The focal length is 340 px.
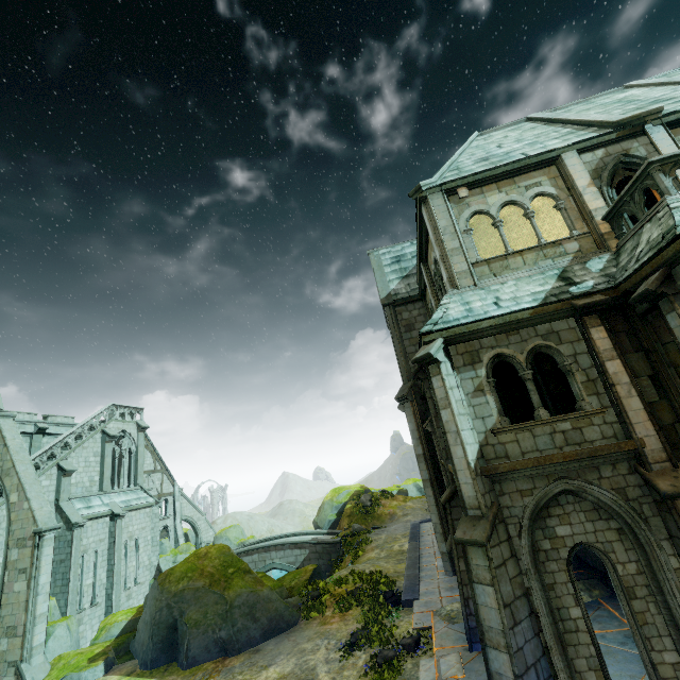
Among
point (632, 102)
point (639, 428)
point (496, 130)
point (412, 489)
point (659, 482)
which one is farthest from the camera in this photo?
point (412, 489)

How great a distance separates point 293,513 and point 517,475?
252ft

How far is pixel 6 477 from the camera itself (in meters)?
16.6

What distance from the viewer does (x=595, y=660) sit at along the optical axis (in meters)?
6.97

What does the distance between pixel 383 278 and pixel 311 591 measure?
1752cm

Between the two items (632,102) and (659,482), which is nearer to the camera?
(659,482)

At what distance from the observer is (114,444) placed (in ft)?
87.3

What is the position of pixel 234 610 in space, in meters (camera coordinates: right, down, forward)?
(-4.33, 11.08, 13.94)

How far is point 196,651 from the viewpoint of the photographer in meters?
13.0

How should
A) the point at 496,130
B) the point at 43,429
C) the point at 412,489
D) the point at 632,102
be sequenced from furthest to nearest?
the point at 412,489 > the point at 43,429 > the point at 496,130 > the point at 632,102

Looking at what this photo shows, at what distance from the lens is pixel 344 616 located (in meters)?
14.1

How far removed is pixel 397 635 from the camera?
11.5m

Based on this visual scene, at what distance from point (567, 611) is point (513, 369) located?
12.1 m

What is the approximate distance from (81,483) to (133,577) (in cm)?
777

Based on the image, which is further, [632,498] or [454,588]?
[454,588]

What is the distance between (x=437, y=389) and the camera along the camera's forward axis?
884 cm

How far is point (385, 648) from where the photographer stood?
11.1 meters

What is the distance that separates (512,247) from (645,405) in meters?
19.2

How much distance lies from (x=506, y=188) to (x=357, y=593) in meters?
17.6

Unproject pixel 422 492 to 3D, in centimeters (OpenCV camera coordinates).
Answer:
(1028, 1903, 4244)

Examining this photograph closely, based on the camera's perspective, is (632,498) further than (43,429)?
No

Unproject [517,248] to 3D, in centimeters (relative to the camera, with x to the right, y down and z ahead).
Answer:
(1260, -651, 2408)

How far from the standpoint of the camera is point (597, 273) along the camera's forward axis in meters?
9.19
